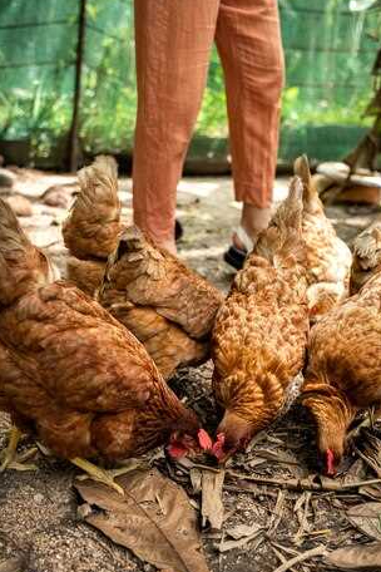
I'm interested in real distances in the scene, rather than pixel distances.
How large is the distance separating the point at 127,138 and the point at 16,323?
4.99m

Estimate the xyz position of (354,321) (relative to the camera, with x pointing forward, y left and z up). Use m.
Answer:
(3.04, -0.67, -0.15)

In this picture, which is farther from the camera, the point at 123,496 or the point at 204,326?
the point at 204,326

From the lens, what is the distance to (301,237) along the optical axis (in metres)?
3.39

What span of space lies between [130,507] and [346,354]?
3.40 ft

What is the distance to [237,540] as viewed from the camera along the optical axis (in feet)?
7.74

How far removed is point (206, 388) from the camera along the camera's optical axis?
3396 mm

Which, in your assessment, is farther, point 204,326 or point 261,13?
point 261,13

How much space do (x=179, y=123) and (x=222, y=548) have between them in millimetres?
2069

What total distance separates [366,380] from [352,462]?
316mm

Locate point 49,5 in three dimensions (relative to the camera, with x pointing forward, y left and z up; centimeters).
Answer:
(664, 123, 245)

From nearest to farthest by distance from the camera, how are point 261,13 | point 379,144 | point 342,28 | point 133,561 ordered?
point 133,561
point 261,13
point 379,144
point 342,28

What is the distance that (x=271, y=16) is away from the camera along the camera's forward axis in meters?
3.91

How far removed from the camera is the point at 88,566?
86.6 inches

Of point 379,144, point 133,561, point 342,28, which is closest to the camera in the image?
point 133,561

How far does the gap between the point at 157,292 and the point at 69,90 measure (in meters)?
4.37

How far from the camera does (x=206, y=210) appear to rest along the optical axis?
6317 mm

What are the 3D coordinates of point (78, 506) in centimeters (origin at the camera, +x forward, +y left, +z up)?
(247, 37, -73)

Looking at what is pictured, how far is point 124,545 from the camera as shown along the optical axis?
228 centimetres

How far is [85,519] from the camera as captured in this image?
240 cm

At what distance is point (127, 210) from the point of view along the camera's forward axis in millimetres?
6003

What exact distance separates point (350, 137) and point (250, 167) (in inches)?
157
